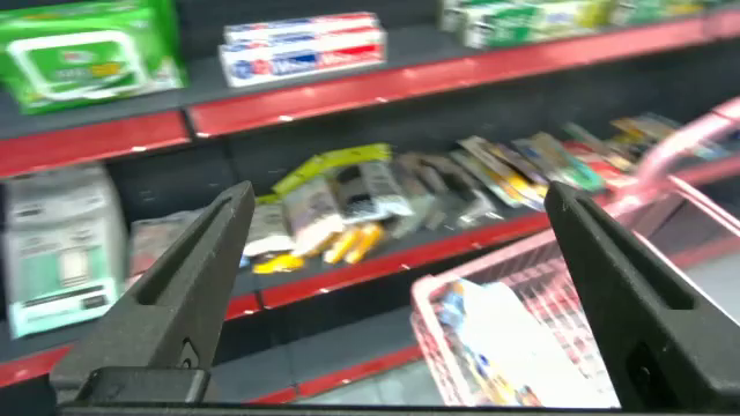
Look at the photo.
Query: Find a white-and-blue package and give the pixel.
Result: (497, 329)
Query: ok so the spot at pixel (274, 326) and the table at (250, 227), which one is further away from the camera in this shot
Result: no table visible
